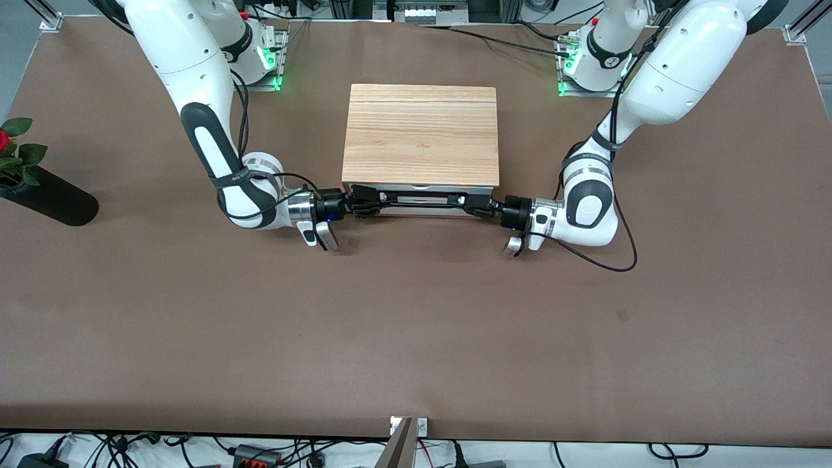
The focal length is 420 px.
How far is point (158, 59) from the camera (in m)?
0.663
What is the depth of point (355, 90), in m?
1.007
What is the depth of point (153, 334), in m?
1.035
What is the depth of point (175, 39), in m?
0.650
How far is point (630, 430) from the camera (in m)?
0.966
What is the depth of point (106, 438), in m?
0.963
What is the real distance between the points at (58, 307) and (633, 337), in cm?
142.2
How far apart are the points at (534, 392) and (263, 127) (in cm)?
101.6
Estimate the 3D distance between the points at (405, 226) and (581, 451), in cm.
67.2
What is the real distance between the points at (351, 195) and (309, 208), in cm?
9.8
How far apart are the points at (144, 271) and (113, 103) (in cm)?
54.9
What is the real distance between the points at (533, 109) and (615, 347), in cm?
68.9
